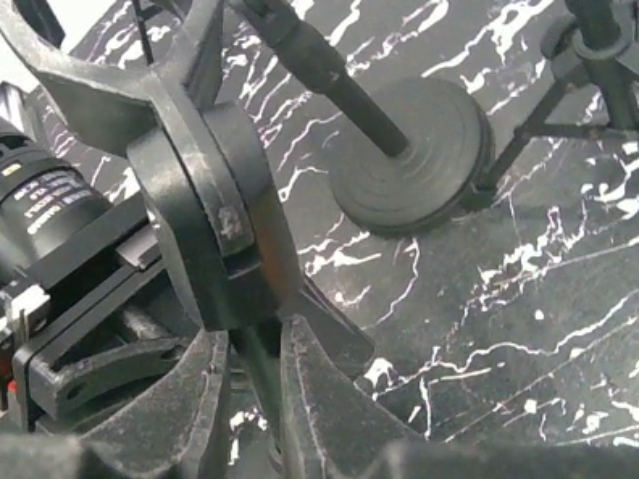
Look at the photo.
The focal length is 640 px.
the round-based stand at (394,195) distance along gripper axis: 0.20 m
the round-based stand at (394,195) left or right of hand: Right
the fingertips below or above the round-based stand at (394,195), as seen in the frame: Below
